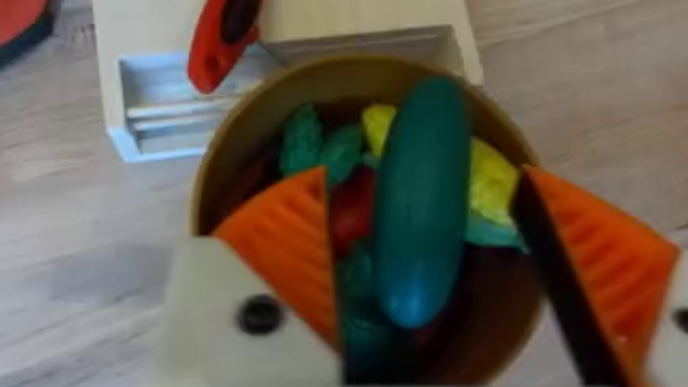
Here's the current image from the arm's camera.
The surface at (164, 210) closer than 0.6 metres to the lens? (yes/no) yes
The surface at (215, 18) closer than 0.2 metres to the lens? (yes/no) no
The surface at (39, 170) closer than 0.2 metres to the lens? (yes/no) no
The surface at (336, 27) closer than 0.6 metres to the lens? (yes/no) yes
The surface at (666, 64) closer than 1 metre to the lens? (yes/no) yes
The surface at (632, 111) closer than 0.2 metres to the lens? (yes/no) no
